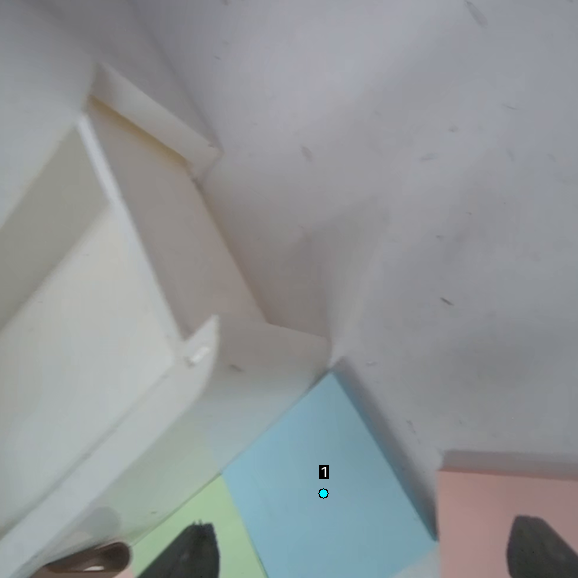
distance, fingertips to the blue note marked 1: 7 centimetres
